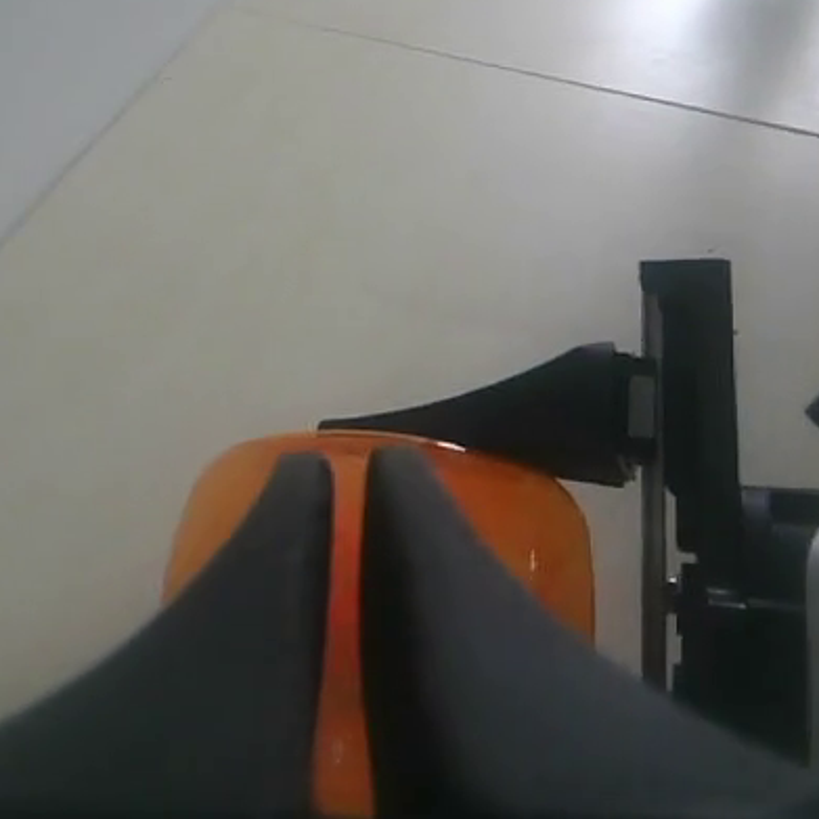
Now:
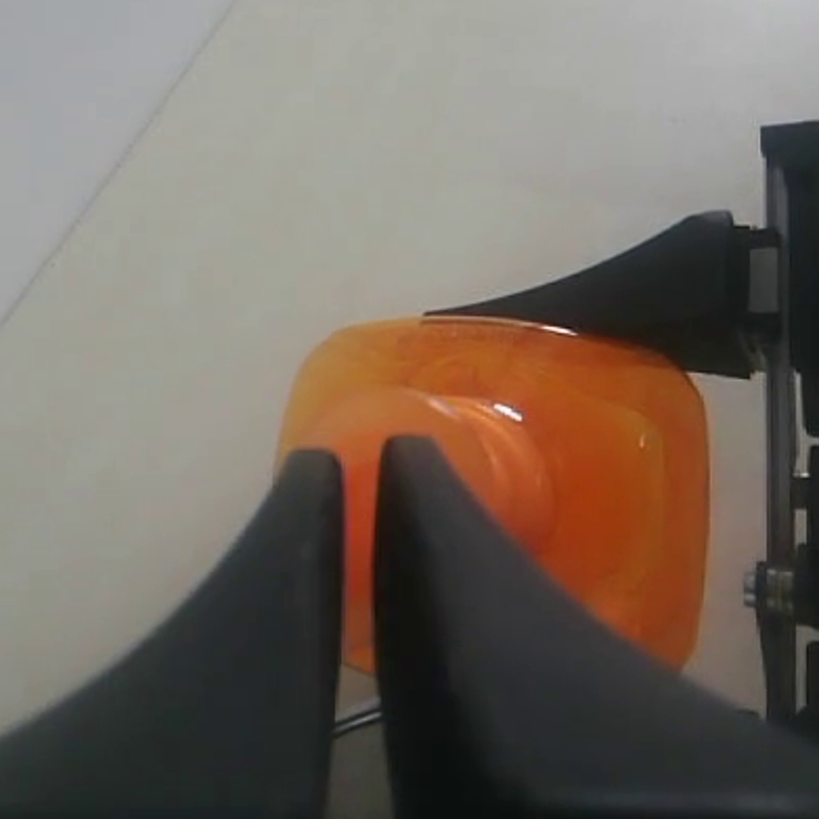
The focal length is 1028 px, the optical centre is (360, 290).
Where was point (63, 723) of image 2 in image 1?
on the gripper
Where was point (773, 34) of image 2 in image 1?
[628, 194]
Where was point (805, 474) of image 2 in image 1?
[675, 593]
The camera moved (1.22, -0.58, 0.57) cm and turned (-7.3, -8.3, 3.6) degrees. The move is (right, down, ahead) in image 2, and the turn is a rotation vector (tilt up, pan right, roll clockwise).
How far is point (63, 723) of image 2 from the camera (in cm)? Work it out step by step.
Same point in image 1: it moves with the camera, so can't triangulate
Depth by eye ≈ 6.5 cm
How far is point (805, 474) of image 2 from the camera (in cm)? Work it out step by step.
Same point in image 1: (675, 593)
Lens distortion: small
With the camera's turn undone = (675, 593) rotated by (7.3, 8.3, -3.6) degrees = (850, 443)
Disparity in x = 850 − 805 = 45 px
Pixels from centre = 850 − 360 = 490 px
Depth = (focal length × move right − pixels from centre × move ahead) ÷ disparity = (1028 × 1.22 − 490 × 0.57) ÷ 45 = (1254.16 − 279.3) ÷ 45 = 974.86 ÷ 45 = 21.7 cm
